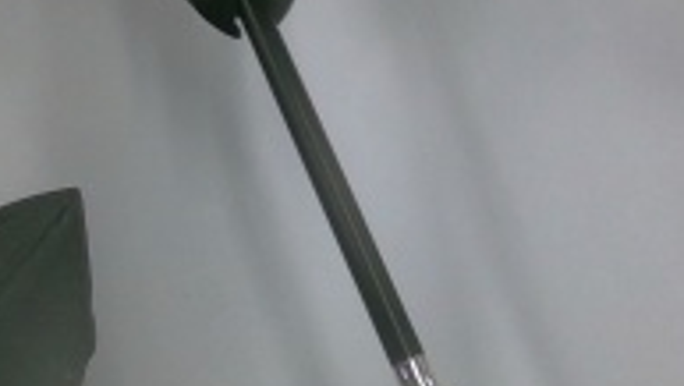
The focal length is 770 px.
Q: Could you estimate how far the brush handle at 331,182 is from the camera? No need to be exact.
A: Measured from the camera, the brush handle at 331,182 is 14 cm away.
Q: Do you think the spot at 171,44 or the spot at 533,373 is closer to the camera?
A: In the depth comparison of the spot at 171,44 and the spot at 533,373, the closer one is the spot at 533,373.
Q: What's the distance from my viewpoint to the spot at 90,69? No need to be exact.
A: The z-distance from the camera to the spot at 90,69 is 22 cm.
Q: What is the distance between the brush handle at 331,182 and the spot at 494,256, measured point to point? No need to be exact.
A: The segment joining the brush handle at 331,182 and the spot at 494,256 has a length of 7 cm.
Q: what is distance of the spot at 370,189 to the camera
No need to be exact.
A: Measured from the camera, the spot at 370,189 is 20 cm away.
